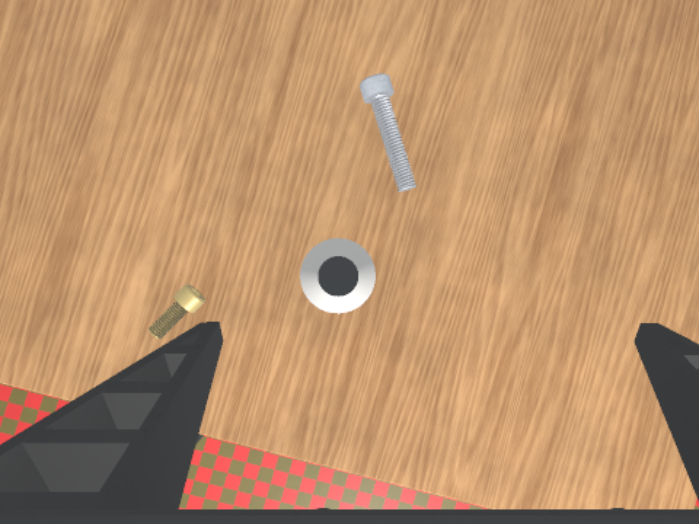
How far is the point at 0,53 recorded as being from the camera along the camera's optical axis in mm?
532

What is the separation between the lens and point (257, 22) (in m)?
0.538

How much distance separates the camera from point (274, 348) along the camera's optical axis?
1.752ft

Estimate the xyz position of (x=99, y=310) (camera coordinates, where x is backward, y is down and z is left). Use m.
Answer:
(-0.531, 0.047, 0.238)

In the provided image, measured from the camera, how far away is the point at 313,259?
427 millimetres

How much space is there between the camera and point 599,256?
543 mm

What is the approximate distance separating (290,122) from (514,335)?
31.4 cm

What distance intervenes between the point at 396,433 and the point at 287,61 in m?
0.388

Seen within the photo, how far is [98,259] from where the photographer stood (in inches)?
20.92

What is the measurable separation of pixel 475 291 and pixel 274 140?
254mm

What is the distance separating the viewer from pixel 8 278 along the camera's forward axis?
1.736 ft

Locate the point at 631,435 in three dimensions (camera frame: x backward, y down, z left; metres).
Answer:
(-0.541, 0.183, -0.297)

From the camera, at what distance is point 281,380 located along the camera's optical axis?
0.534 meters

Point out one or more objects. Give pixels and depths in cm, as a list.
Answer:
- bottle (337, 275): 39.6 cm
- bolt (388, 127): 51.6 cm
